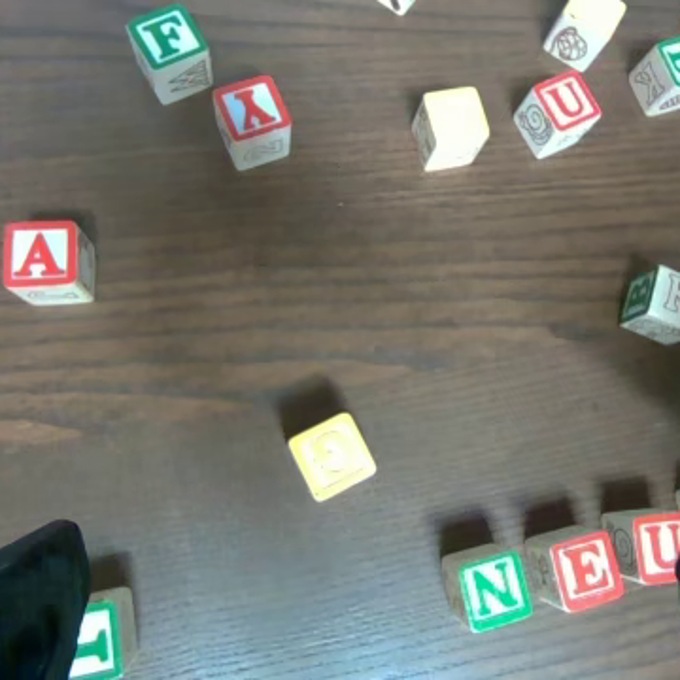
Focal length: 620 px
### To keep the green-lettered cube at (170, 46) in the shot while discarding one half, right or left, which half goes?
right

### Treated as a south-up map, would the yellow-faced cube at (333, 459) lie to the south of the green-lettered cube at (170, 46)?
no

### To make the green-lettered cube at (170, 46) bump the yellow-faced cube at (333, 459) by a sideways shove, should the shove go leftward or rightward, as the camera sees it?
rightward

